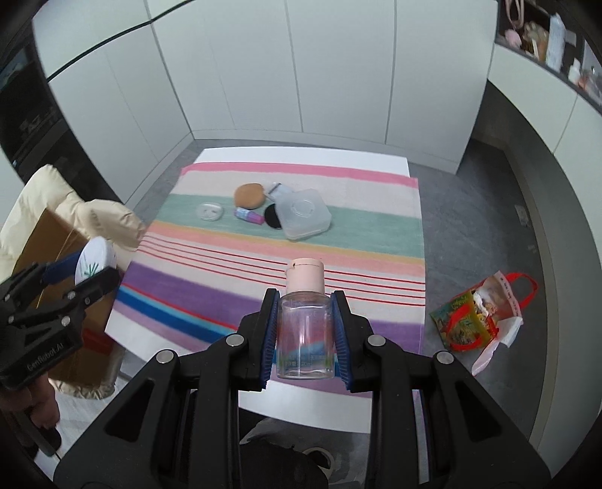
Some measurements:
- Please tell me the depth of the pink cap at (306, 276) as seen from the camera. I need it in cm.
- That's 11.6 centimeters.
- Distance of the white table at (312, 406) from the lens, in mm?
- 244 millimeters, roughly.
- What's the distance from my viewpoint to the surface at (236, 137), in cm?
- 140.2 centimeters from the camera.
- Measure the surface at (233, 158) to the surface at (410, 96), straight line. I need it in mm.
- About 879 millimeters.
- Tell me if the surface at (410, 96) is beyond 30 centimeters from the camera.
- yes
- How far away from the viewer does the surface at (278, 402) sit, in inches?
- The surface at (278, 402) sits about 9.9 inches away.
